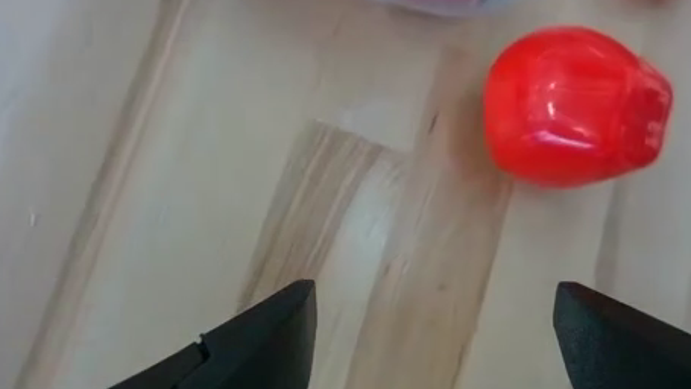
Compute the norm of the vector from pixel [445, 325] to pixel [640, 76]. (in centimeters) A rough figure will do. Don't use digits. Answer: eleven centimetres
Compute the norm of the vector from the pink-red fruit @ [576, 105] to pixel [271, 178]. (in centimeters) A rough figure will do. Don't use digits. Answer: eleven centimetres
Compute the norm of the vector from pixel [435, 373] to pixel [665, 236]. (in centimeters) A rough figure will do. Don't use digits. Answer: twelve centimetres
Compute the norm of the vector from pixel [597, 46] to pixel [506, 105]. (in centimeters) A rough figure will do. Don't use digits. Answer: three centimetres
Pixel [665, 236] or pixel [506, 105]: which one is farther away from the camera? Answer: pixel [665, 236]
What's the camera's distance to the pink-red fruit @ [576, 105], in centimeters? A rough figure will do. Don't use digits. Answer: fifteen centimetres
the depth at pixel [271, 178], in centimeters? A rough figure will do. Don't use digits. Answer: eighteen centimetres
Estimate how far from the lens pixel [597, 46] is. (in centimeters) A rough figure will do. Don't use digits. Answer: fifteen centimetres
